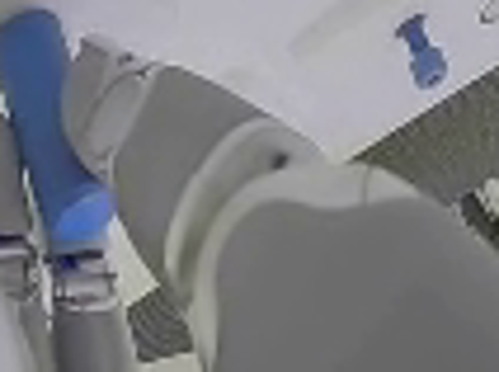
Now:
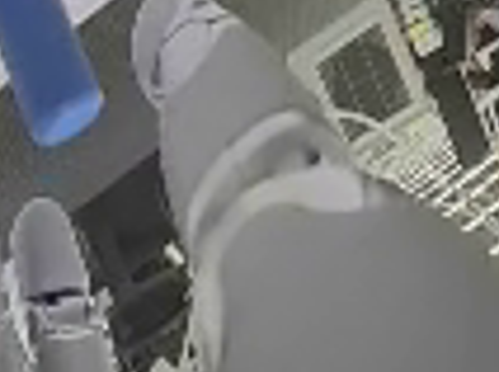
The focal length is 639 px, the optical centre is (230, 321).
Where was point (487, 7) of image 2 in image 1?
out of view
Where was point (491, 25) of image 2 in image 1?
out of view
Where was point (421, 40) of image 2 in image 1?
out of view
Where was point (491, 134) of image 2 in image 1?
out of view
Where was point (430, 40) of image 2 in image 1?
out of view
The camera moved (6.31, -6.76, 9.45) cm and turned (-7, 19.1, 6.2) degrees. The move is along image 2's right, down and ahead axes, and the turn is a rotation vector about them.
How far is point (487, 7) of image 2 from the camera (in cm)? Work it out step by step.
In image 1: out of view, so can't triangulate
Depth ≈ 274.4 cm
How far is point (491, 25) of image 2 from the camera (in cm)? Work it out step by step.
In image 1: out of view, so can't triangulate
Depth ≈ 279.6 cm
